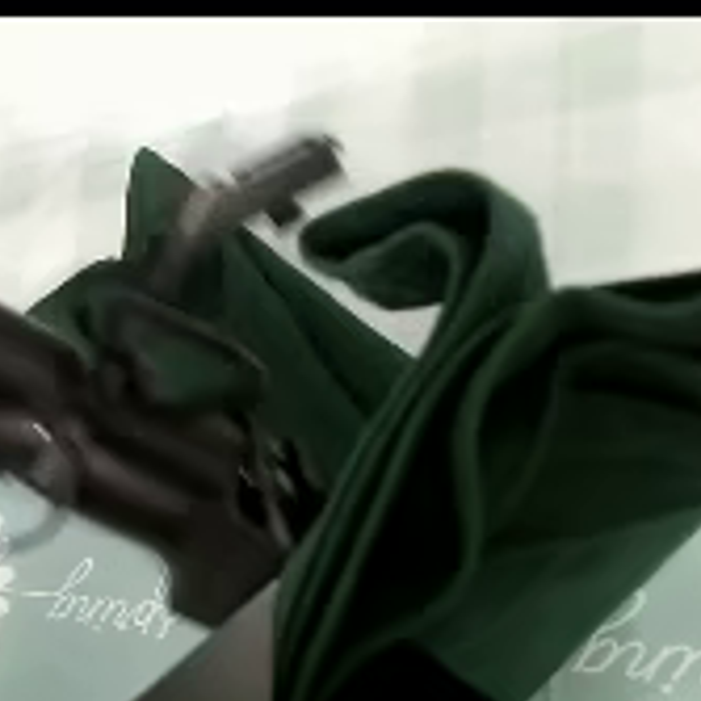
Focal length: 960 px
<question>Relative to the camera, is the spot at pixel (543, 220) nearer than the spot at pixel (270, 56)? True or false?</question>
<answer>True.</answer>
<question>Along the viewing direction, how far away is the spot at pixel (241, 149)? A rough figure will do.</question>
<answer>That's 58 centimetres.</answer>
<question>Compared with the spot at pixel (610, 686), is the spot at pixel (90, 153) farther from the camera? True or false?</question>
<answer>True.</answer>
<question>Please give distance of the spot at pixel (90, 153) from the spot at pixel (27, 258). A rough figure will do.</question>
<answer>Roughly 8 centimetres.</answer>
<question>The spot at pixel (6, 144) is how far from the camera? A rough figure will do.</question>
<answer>Approximately 68 centimetres.</answer>
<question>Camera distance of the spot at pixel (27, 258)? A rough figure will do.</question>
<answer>Around 64 centimetres.</answer>
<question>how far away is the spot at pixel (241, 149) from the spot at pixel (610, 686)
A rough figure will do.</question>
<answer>That's roughly 36 centimetres.</answer>
